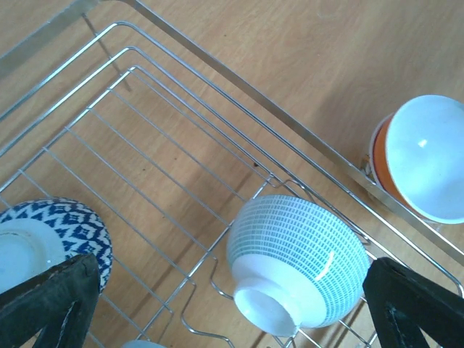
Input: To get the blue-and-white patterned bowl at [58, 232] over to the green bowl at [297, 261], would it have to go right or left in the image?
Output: right
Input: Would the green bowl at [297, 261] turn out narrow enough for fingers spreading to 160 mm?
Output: Yes
